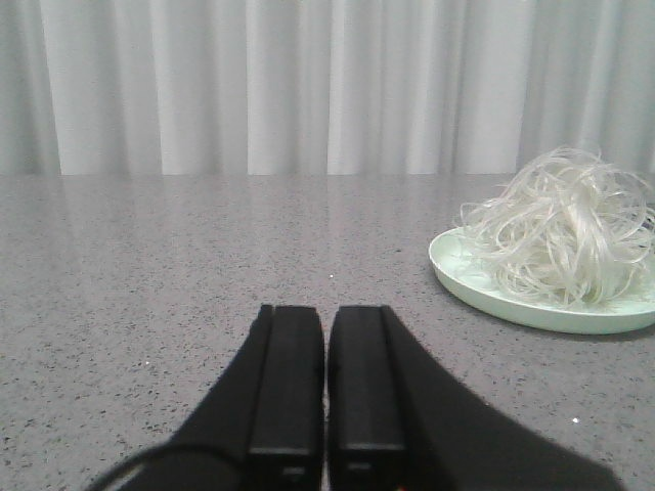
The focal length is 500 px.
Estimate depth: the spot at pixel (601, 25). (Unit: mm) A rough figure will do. 745 mm from the camera.
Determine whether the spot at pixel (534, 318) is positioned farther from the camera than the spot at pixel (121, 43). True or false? False
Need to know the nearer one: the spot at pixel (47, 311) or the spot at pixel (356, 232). The nearer one is the spot at pixel (47, 311).
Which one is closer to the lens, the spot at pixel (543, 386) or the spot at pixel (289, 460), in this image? It's the spot at pixel (289, 460).
